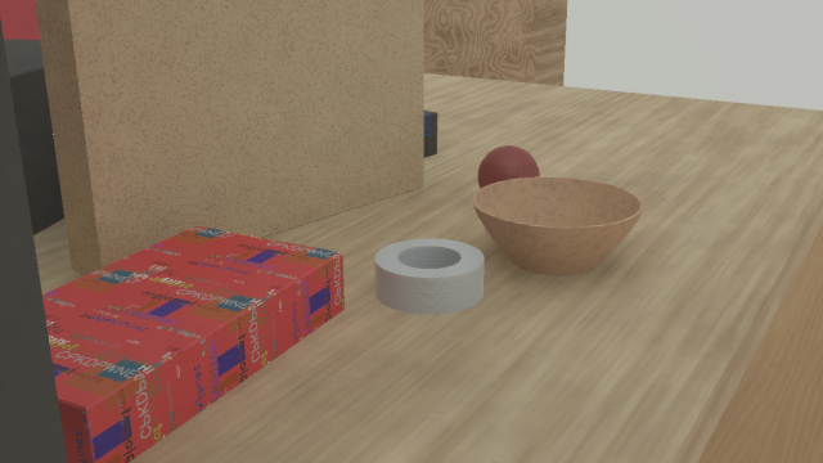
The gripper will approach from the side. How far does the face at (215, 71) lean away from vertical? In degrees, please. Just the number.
0
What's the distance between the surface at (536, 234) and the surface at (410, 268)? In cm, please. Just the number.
6.7
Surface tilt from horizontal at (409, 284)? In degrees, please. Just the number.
90
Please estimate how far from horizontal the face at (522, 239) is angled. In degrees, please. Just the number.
61
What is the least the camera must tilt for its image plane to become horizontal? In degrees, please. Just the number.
71
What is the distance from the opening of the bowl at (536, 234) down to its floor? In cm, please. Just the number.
2.9
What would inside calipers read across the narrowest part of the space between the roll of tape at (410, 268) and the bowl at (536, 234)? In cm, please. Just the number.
1.5
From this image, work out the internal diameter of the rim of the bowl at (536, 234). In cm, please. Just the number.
8.8
